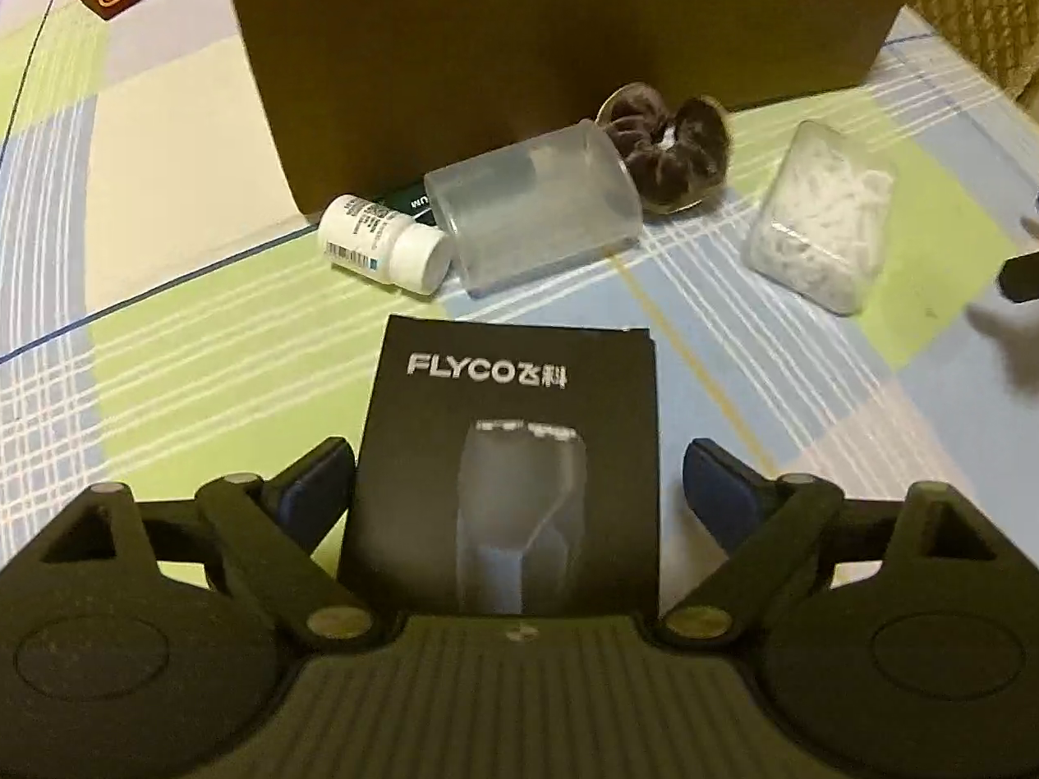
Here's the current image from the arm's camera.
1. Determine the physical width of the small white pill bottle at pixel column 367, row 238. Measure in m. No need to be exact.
Something like 0.03 metres.
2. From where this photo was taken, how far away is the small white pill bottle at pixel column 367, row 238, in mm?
Somewhere near 221 millimetres.
